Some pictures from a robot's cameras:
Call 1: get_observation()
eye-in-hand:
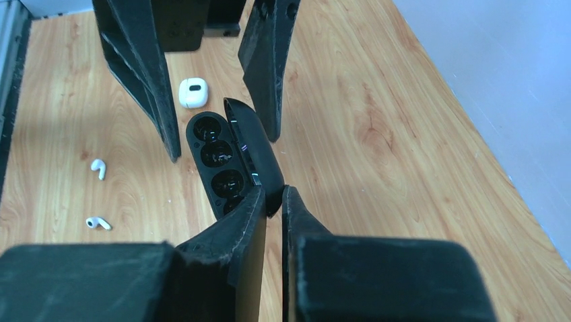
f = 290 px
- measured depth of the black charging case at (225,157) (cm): 15.2
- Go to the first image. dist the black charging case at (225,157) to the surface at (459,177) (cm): 37.8
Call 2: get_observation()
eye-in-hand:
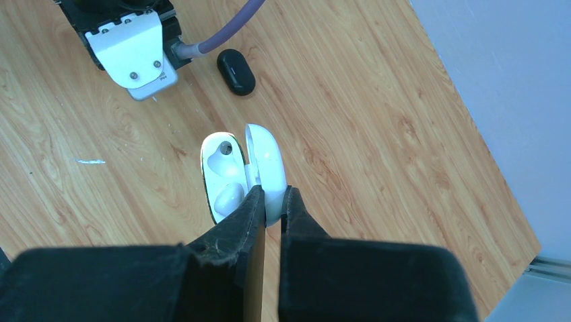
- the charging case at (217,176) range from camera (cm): 15.3
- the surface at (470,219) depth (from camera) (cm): 52.2
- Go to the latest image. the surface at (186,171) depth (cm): 37.0
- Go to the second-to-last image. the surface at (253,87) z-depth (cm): 19.6
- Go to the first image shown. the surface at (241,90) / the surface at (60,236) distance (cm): 33.3
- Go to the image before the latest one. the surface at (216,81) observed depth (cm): 49.4
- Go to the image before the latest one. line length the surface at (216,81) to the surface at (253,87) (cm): 32.4
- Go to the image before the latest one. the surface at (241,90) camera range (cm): 48.4
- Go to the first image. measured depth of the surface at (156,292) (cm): 3.7
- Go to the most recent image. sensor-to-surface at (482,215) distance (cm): 53.3
